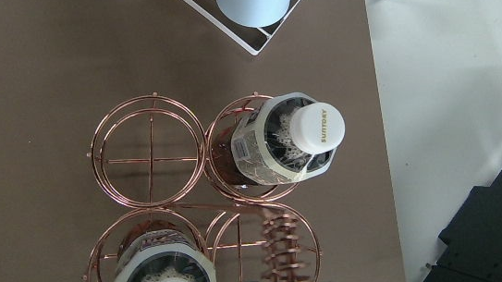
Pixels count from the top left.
**Give your best guess for how wide the bottle cap located at (317, 126) is.
a: 0.037 m
b: 0.011 m
c: 0.020 m**
a: 0.037 m

**what depth is the bottle cap located at (317, 126) at
a: 0.286 m
b: 0.600 m
c: 1.261 m**
a: 0.286 m

